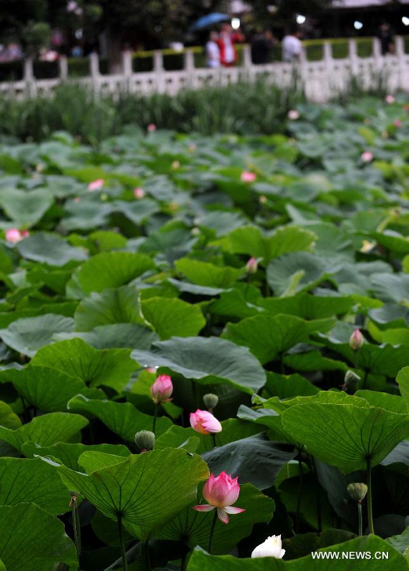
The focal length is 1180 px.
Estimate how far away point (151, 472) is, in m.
2.78
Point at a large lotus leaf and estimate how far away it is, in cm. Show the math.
Location: (141, 488)
Opposite edges: (68, 485), (207, 476)
Apparent size = sqrt((207 - 68)^2 + (485 - 476)^2) = 139 px
Real size ≈ 33.4 cm
Distance = focal length * real size / apparent size = 1180 * 33.4 / 139 = 283.5 cm
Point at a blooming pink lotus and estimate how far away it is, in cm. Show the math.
Location: (220, 496)
Opposite edges: (220, 520), (222, 472)
Apparent size = sqrt((222 - 220)^2 + (520 - 472)^2) = 48 px
Real size ≈ 11.5 cm
Distance = focal length * real size / apparent size = 1180 * 11.5 / 48 = 282.7 cm
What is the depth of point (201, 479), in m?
2.84
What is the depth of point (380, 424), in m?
2.89
